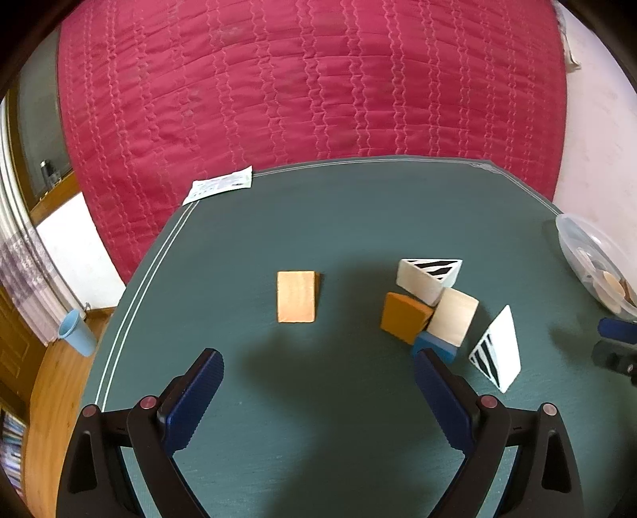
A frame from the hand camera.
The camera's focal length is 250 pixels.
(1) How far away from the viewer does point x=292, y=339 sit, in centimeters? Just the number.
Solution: 18.4
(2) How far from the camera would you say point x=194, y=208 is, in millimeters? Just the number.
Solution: 397
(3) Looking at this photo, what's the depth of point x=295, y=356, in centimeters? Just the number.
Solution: 17.3
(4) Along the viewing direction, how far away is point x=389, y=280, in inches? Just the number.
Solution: 8.7
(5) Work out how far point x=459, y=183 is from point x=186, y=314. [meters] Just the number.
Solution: 0.477
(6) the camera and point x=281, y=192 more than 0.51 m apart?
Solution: no
